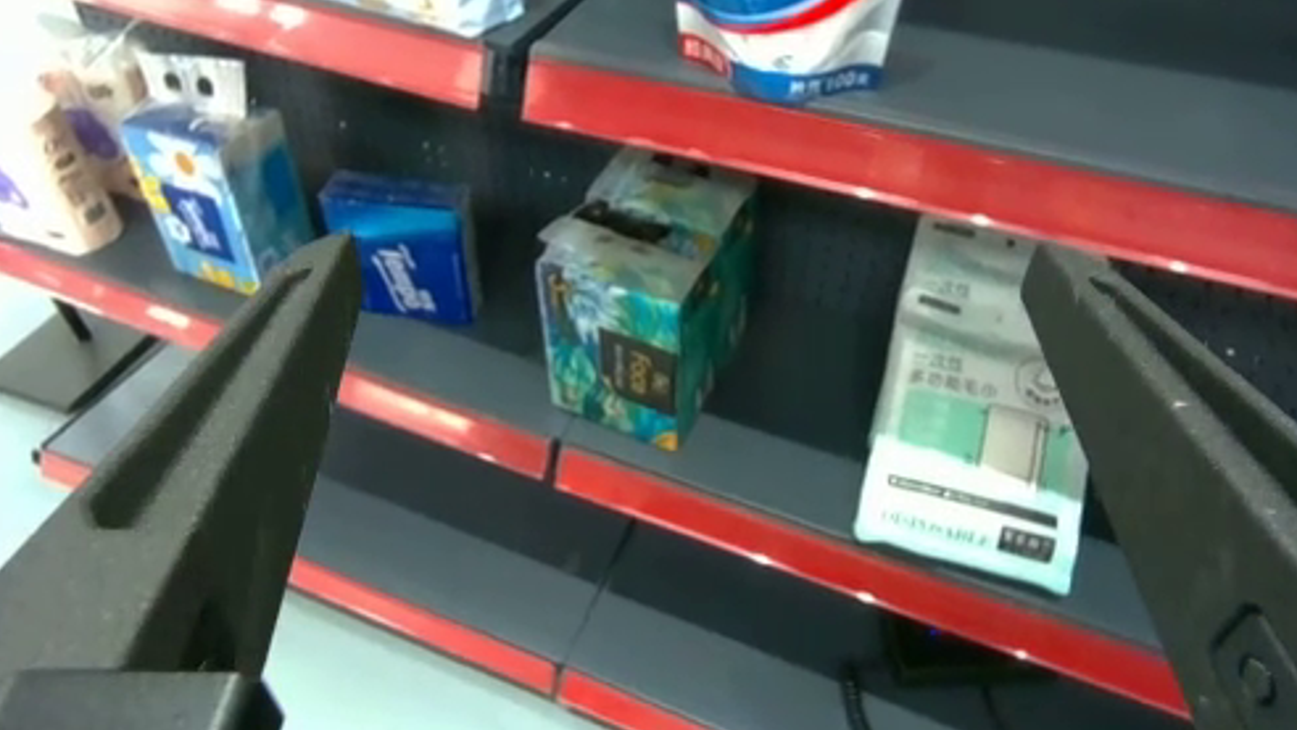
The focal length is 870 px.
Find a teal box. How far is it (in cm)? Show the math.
Location: (217, 172)
Edge pixels: (155, 210), (294, 170)
Size in the image = sqrt((294 - 155)**2 + (210 - 170)**2) = 145 px
Physical size ~ 14.4 cm
Distance from the camera = focal length * physical size / size in the image = 870 * 14.4 / 145 = 86.4 cm
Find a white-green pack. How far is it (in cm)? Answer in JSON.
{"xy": [971, 494], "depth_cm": 71.3}
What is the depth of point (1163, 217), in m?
0.449
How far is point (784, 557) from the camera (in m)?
0.743
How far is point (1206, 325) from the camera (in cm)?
81.0
